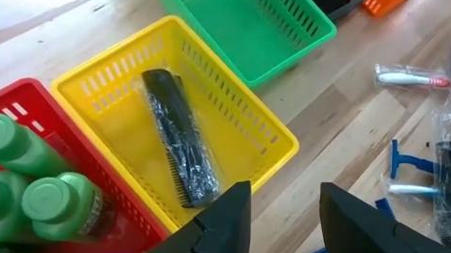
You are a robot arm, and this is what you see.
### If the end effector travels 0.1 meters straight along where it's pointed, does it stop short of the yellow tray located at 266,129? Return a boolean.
True

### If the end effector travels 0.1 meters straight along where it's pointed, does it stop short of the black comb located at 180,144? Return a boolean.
True

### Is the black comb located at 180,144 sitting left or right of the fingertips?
Easy: left.

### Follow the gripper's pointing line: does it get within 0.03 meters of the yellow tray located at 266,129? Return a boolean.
True

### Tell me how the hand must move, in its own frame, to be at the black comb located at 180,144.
Shift 0.077 meters to the left, 0.033 meters down and 0.152 meters forward.

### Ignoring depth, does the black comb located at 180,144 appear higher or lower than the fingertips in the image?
In the image, the black comb located at 180,144 appears higher than the fingertips.

